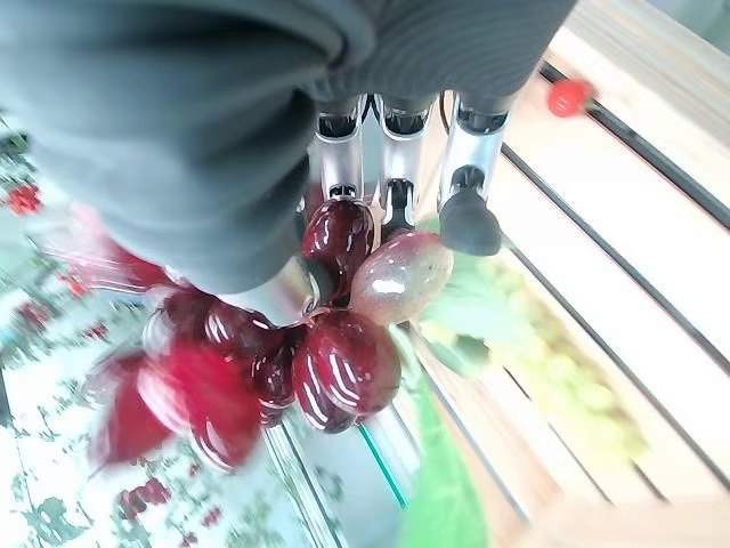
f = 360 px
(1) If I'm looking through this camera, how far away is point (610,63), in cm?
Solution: about 26.4 cm
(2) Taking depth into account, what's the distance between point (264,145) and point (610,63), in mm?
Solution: about 328 mm
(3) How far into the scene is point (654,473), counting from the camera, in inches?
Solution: about 14.1 in
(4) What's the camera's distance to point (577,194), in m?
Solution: about 0.331 m
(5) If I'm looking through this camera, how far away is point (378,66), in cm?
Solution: about 7.0 cm
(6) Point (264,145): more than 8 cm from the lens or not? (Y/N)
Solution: N
